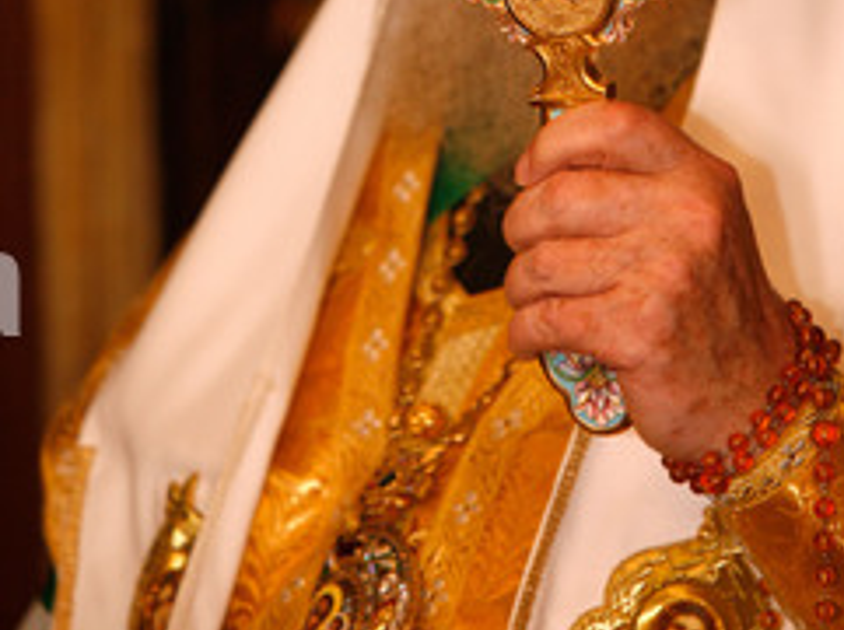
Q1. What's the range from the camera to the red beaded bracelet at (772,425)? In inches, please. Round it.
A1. Around 41 inches.

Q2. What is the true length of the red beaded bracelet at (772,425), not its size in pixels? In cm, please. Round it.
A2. My estimate is 10 centimetres.

